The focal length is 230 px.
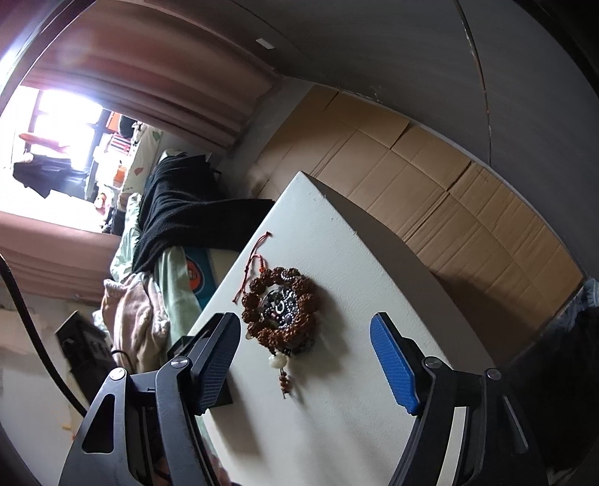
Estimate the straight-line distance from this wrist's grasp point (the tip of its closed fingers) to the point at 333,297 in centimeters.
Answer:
7.7

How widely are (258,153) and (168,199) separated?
590 mm

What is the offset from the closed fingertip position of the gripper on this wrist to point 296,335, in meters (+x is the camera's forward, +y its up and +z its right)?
(0.066, -0.032, -0.006)

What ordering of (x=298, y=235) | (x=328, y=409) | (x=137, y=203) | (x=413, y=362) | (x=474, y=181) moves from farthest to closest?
(x=137, y=203) → (x=474, y=181) → (x=298, y=235) → (x=328, y=409) → (x=413, y=362)

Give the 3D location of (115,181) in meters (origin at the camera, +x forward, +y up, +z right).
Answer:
(1.387, 0.640, -1.574)

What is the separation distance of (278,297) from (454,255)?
477 mm

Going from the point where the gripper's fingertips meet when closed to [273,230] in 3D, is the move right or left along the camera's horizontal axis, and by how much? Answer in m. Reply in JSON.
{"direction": "left", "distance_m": 0.035}

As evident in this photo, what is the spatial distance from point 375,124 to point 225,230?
2.248 feet

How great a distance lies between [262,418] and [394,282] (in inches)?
9.26

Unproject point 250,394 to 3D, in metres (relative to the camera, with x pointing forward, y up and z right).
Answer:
(0.262, -0.182, -0.069)

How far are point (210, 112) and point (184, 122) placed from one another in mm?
174

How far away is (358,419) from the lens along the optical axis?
161 millimetres

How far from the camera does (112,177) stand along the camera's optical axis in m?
1.379

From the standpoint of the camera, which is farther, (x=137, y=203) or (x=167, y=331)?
(x=137, y=203)

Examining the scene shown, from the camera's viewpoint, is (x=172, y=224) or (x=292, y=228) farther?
(x=172, y=224)

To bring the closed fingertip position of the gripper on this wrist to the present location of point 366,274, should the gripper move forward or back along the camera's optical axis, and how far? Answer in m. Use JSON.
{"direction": "forward", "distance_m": 0.053}

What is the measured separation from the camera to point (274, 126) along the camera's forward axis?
114.2 centimetres

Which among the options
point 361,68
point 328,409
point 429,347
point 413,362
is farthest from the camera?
point 361,68

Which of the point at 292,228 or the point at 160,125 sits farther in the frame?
the point at 160,125

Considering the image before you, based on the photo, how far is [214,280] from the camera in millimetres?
719

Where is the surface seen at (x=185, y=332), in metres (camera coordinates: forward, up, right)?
(0.487, -0.181, -0.283)

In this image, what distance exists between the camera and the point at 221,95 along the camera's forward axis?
1094 millimetres

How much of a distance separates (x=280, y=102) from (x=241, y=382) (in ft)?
4.617

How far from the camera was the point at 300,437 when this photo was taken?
0.643 feet

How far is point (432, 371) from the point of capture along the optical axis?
0.067 m

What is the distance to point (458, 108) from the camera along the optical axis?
1.128 ft

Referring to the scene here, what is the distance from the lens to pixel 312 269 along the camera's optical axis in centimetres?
22.4
